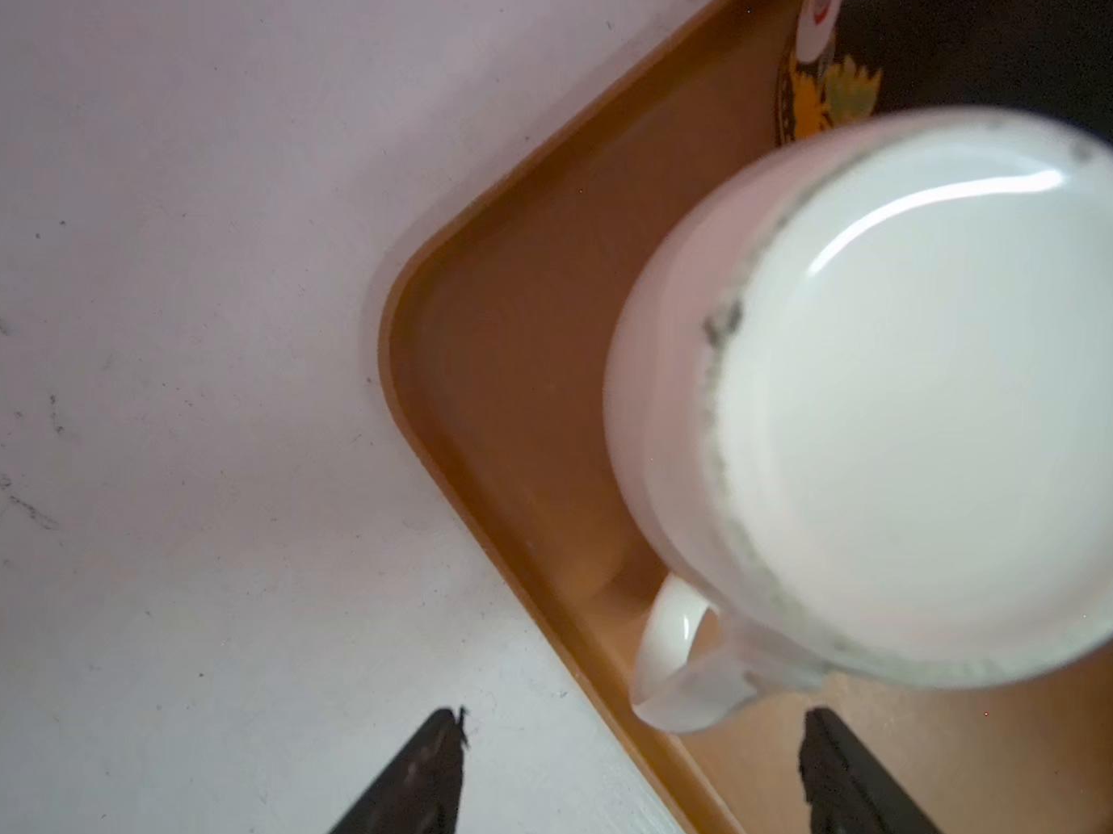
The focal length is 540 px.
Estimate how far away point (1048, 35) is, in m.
0.066
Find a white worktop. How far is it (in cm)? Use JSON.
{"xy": [147, 297], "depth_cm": 15.9}
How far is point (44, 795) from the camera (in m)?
0.170
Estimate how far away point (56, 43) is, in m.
0.156
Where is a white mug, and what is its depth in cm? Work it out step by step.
Position in the image: (943, 399)
Opposite edges: (874, 120), (961, 689)
Span in pixels = sqrt((961 - 874)^2 + (689 - 120)^2) = 576 px
True span ≈ 5.5 cm
Distance = focal length * true span / span in pixels = 540 * 5.5 / 576 = 5.2 cm
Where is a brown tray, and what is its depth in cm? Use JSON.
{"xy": [506, 339], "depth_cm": 15.5}
